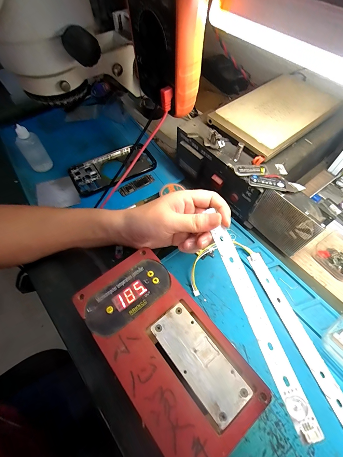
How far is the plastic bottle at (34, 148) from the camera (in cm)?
38.8
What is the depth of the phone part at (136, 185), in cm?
39.6
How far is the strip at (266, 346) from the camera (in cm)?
21.8
